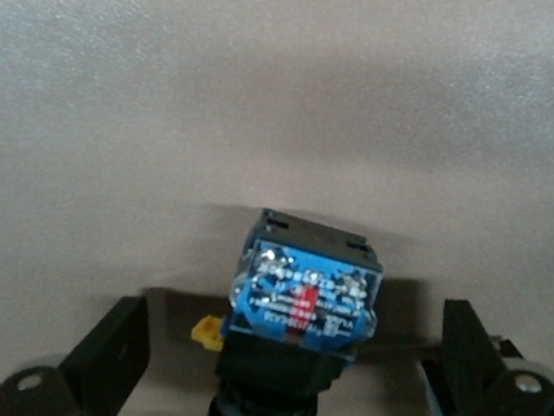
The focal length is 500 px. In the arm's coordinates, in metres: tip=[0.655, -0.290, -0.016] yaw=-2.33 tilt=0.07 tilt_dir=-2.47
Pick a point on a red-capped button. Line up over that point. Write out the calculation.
Red-capped button: at (299, 302)
Where the gripper would land: (296, 330)
Error right in the picture ≈ 0.001 m
Error up in the picture ≈ 0.027 m
Picture right, in the arm's axes = (cos(yaw), sin(yaw)) = (cos(-2.33), sin(-2.33)) = (-0.688, -0.725)
Picture up, in the arm's axes = (-sin(yaw), cos(yaw)) = (0.725, -0.688)
Move = error right * picture right + error up * picture up = 0.001 * (-0.688, -0.725) + 0.027 * (0.725, -0.688) = (0.019, -0.019) m
New position = tip + move = (0.655, -0.290) + (0.019, -0.019) = (0.674, -0.309) m
Length of the move = sqrt(0.019^2 + (-0.019)^2) = 0.027 m
Lined up before moving (within 0.02 m)? 0.027 >= 0.02, so no
